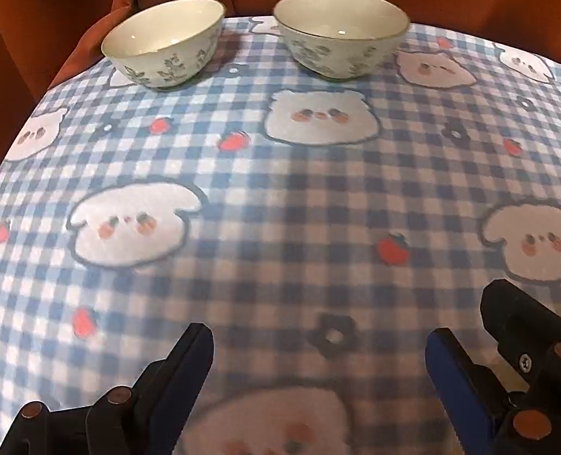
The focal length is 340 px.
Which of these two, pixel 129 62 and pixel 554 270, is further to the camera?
pixel 129 62

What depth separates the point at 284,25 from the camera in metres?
0.244

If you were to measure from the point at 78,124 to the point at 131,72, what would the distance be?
0.330 ft

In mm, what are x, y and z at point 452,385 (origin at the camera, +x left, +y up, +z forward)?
(-49, -46, 81)

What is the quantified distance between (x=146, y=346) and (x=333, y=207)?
6.26 inches

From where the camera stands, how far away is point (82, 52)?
0.345 m

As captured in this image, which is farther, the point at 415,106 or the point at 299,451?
the point at 415,106

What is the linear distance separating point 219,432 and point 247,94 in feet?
0.923

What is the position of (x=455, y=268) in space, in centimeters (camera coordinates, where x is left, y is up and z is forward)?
(-12.0, -2.8, 20.7)

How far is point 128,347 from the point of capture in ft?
0.632

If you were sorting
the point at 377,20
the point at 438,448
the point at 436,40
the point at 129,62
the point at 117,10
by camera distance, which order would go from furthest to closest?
the point at 436,40 > the point at 117,10 > the point at 377,20 > the point at 129,62 > the point at 438,448

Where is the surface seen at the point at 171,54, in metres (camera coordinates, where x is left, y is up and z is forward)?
(0.096, 0.148, 0.249)

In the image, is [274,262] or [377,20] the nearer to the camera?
[274,262]

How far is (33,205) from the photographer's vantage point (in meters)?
0.257

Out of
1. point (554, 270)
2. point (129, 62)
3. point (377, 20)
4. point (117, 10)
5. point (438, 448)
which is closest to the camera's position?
point (438, 448)

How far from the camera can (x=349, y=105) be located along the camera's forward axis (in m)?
0.291

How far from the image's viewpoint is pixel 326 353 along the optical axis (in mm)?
186

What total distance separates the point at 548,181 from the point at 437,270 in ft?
0.549

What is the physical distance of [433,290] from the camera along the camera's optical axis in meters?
0.200

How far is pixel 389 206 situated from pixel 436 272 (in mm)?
59

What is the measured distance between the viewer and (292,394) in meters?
0.175

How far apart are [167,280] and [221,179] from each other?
0.087 meters

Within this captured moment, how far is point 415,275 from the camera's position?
0.678ft
